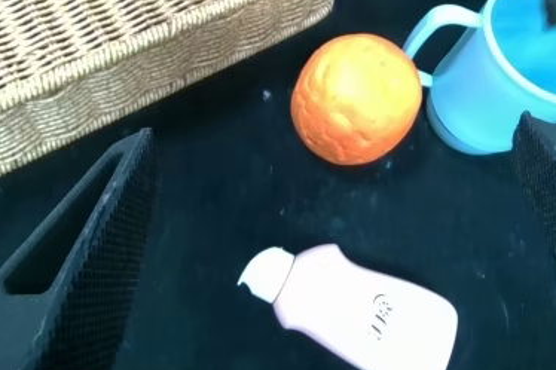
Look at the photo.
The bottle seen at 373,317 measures 46 mm across.
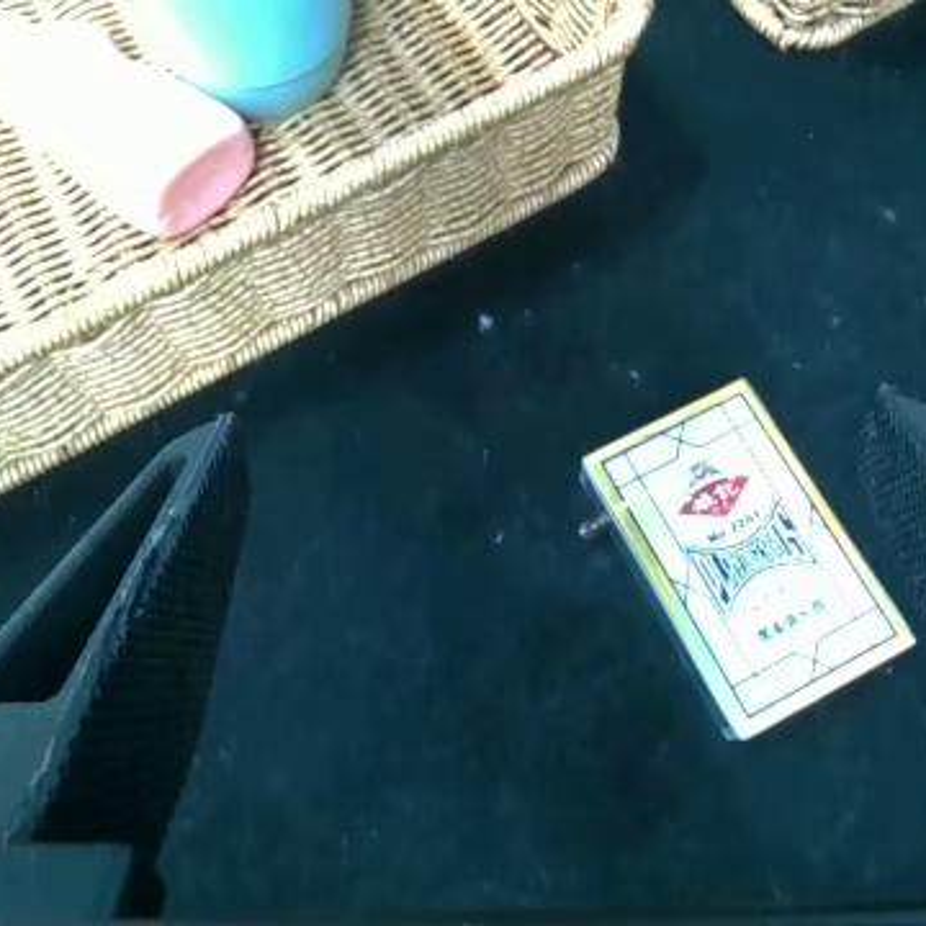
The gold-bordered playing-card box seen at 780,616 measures 62 mm across.
